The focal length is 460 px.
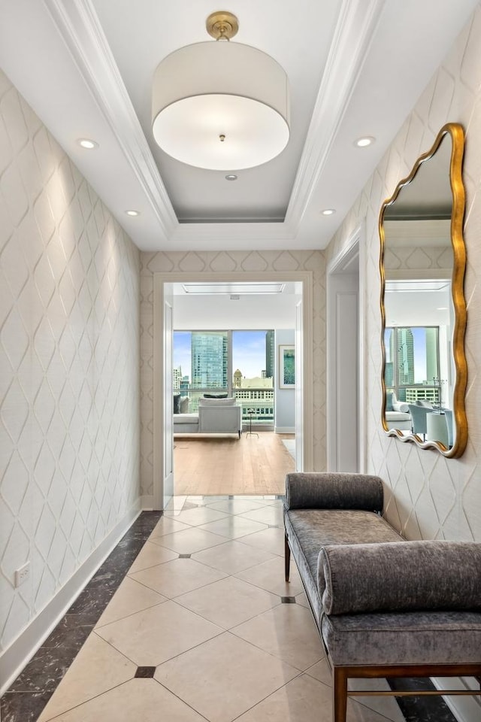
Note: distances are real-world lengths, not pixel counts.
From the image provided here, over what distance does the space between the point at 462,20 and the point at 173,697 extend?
2760mm

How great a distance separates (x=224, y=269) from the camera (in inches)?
181

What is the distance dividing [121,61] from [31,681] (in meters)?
2.82

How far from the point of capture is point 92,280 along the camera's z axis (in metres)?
3.06

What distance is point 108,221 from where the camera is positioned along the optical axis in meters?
3.46

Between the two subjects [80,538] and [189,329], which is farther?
[189,329]

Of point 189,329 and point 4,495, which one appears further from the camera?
point 189,329

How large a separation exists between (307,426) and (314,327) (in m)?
1.00

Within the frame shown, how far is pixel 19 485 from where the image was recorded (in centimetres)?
204

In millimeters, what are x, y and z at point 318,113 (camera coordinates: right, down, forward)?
(411, -1309, 2412)

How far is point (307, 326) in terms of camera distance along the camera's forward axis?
4.61 m

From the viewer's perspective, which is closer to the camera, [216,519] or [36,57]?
[36,57]

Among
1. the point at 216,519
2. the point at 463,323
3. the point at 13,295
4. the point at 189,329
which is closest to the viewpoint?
the point at 463,323

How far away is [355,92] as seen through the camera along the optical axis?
2051 mm

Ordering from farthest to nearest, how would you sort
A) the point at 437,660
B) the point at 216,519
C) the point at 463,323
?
the point at 216,519 → the point at 463,323 → the point at 437,660

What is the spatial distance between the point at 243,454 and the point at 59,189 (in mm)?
5938

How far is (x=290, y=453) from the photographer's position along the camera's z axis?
7.83 meters

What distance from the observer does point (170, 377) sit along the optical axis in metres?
5.01

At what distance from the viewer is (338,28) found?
6.06 ft

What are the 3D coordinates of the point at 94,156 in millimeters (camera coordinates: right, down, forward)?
(-843, -1177, 2633)

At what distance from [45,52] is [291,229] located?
2.71 m

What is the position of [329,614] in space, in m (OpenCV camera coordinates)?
(0.28, 0.79, 1.42)

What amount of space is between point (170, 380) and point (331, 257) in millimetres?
2140
